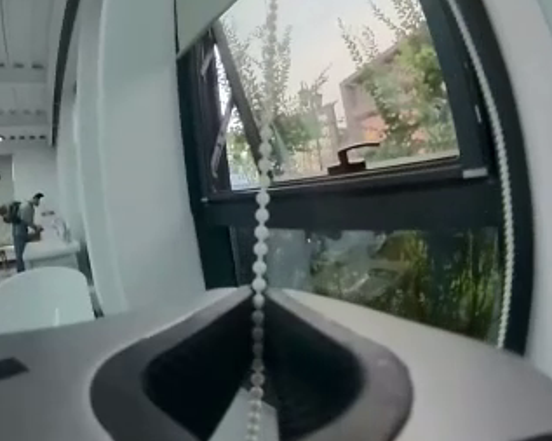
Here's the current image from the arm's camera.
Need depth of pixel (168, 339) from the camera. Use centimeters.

about 7.4 cm

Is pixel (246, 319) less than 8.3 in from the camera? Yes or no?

yes

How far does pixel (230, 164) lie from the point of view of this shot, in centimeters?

about 86.6 cm

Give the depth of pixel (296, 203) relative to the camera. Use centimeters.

about 54.7 cm

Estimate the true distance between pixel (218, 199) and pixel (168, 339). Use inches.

about 27.0 in

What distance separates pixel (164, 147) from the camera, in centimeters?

about 71.2 cm

